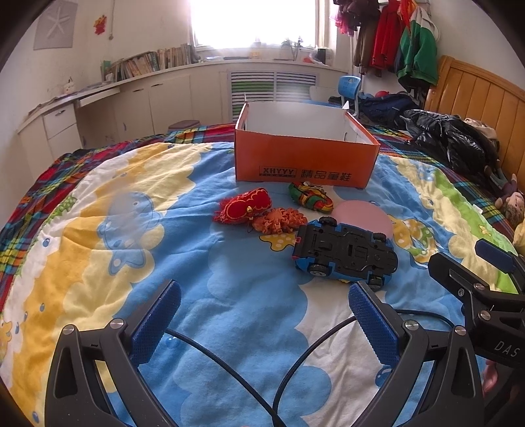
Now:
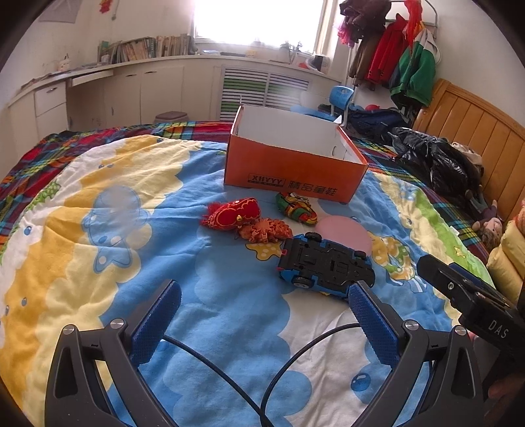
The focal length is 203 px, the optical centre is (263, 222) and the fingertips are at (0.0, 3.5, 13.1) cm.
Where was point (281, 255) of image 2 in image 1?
[295, 243]
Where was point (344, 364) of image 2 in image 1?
[367, 356]
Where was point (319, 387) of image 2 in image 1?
[339, 384]
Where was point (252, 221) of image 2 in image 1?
[264, 212]
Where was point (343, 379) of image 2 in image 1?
[366, 374]
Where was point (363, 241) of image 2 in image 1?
[383, 224]
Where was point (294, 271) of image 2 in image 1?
[309, 259]
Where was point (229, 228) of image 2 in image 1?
[240, 220]
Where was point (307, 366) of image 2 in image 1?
[326, 361]
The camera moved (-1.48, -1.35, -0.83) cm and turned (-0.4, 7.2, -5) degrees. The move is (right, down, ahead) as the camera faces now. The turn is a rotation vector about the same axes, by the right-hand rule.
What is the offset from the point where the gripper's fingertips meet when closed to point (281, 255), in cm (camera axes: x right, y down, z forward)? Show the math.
Match in image 1: (295, 243)
Lens distortion: small
Corrected for the turn = (295, 243) rotated by (0.4, -7.2, 5) degrees = (267, 243)
Disparity in x = 267 − 281 = -14 px
Pixels from centre = 267 − 263 = 4 px
Depth = (focal length × move right − pixels from centre × move ahead) ÷ disparity = (203 × (-1.48) − 4 × (-0.83)) ÷ (-14) = (-300.44 − (-3.32)) ÷ (-14) = -297.12 ÷ (-14) = 21.2 cm
Right of the camera = (x − centre x) × depth ÷ focal length = (281 − 263) × 21.2 ÷ 203 = 1.9 cm
Down from the camera = (y − centre y) × depth ÷ focal length = (255 − 222) × 21.2 ÷ 203 = 3.4 cm
Offset = (right, down, depth) − fingertips = (1.9, 3.4, 21.2) − (0.0, 3.5, 13.1) = (1.9, -0.1, 8.1) cm
Between the fingers? no
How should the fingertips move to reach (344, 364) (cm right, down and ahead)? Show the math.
Match in image 1: (367, 356)
Lens distortion: too large to triangulate
Depth by eye ≈ 14.6 cm
Right of the camera ≈ 7.7 cm
Down from the camera ≈ 13.4 cm
Offset = (right, down, depth) − fingertips = (7.7, 13.4, 14.6) − (0.0, 3.5, 13.1) = (7.7, 9.9, 1.5) cm
Between the fingers? no
